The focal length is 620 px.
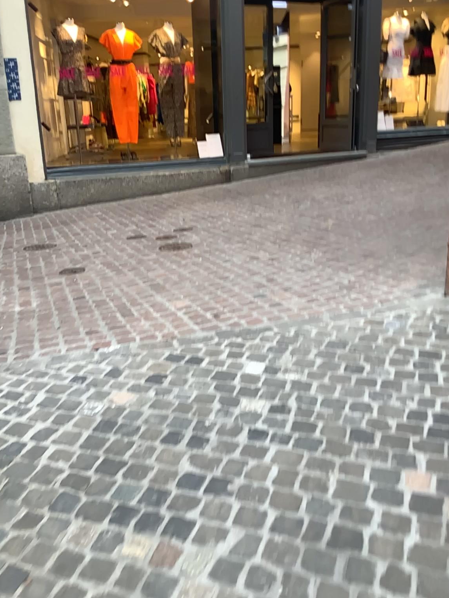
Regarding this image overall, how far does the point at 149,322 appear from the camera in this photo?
3.38m

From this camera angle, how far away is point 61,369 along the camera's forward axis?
9.48ft

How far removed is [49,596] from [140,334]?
1658 millimetres

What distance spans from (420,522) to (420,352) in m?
1.11

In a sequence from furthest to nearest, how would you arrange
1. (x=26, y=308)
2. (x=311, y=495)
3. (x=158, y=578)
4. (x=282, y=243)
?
(x=282, y=243), (x=26, y=308), (x=311, y=495), (x=158, y=578)

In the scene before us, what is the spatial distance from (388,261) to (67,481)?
273cm

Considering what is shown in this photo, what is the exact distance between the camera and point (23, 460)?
7.36 feet

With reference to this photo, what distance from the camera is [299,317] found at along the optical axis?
3306 mm

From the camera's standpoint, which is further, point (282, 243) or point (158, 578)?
point (282, 243)

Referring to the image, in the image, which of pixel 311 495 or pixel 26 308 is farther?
pixel 26 308

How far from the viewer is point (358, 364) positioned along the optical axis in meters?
2.75

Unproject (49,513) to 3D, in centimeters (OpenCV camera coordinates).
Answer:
(-56, 69, 199)

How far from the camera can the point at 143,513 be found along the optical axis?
1.95m

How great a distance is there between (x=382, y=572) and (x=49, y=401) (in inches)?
60.0

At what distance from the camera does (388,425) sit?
7.54 feet

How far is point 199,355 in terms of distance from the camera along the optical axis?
294 centimetres

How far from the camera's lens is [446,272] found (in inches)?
140

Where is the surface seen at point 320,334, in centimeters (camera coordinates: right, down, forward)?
(47, 18, 306)

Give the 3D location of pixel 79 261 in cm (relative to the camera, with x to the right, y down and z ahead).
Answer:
(-114, -30, 488)

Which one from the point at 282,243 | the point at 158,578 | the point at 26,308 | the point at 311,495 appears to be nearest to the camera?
the point at 158,578

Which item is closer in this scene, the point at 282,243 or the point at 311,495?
the point at 311,495

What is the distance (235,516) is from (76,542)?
48 centimetres

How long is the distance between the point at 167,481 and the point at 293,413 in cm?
59
